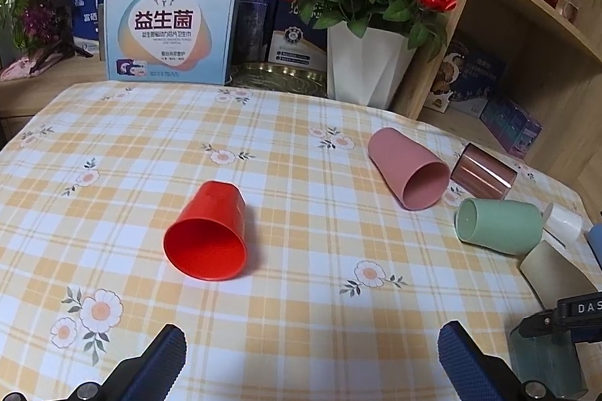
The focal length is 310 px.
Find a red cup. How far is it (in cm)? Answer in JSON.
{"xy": [207, 232], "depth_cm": 26.7}
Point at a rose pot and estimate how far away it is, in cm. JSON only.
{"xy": [368, 65], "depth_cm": 47.1}
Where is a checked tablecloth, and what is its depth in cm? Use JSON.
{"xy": [312, 304], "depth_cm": 26.1}
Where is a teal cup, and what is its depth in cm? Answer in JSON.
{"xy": [547, 363], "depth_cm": 26.2}
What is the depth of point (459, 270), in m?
0.326
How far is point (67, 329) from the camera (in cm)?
18.7
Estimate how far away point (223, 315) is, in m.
0.235
